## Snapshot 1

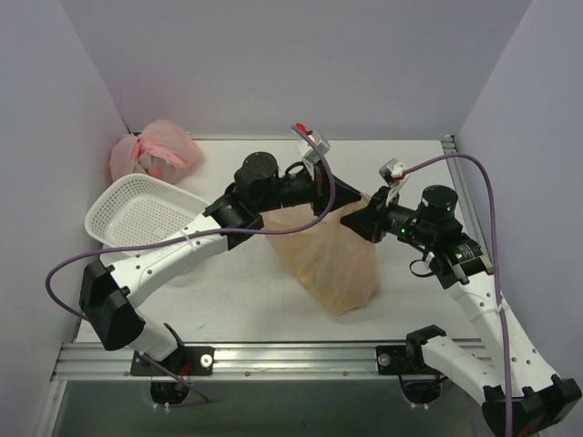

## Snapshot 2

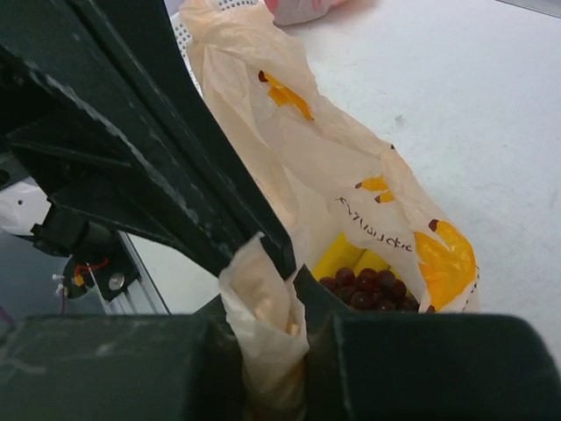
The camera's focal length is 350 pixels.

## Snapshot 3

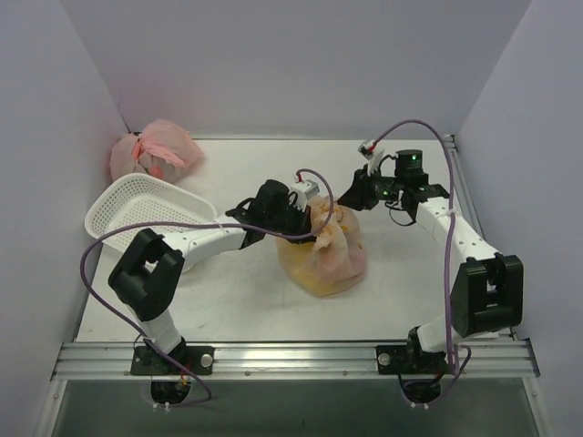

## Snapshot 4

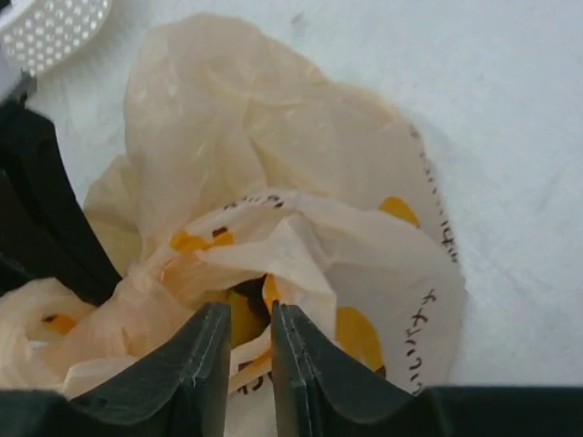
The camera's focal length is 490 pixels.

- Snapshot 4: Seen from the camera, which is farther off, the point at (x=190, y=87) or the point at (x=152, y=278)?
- Comparing the point at (x=152, y=278) and the point at (x=190, y=87), the more distant object is the point at (x=190, y=87).
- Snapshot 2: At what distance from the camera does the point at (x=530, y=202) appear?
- Measured from the camera, the point at (x=530, y=202) is 397 mm away.
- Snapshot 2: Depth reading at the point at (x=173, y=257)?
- The distance from the camera to the point at (x=173, y=257) is 548 mm.
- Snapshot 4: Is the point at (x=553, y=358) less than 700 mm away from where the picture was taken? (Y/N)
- Y
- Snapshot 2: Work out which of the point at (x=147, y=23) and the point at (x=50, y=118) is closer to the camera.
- Comparing how far the point at (x=147, y=23) and the point at (x=50, y=118) are from the camera, the nearer is the point at (x=147, y=23).
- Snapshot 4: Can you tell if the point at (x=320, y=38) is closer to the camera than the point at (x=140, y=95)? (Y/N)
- N
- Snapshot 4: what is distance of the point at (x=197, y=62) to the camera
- The camera's distance to the point at (x=197, y=62) comes out to 211 mm.
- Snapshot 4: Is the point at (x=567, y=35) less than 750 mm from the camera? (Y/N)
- Y
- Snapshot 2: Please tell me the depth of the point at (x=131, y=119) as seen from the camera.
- The camera is separated from the point at (x=131, y=119) by 65 mm.
